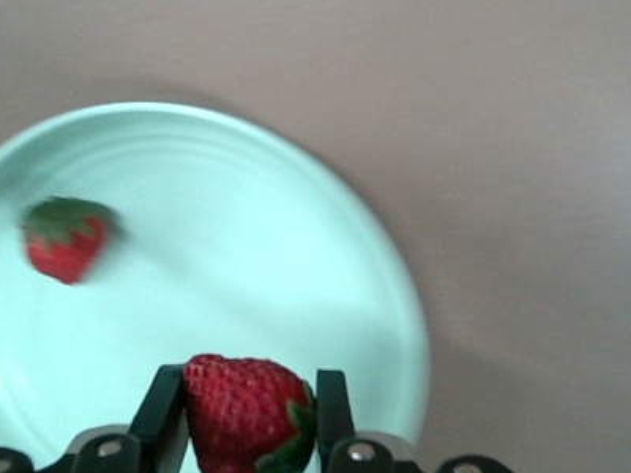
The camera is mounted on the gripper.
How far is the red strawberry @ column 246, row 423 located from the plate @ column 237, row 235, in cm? Roughly 11.0 cm in a straight line.
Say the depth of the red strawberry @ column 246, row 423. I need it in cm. Roughly 14.2 cm.
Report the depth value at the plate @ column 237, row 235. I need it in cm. I'd estimate 24.2 cm.
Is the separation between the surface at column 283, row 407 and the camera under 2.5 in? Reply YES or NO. NO.
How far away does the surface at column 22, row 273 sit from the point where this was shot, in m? 0.249 m from the camera.
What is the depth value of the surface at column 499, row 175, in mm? 231 mm, roughly.
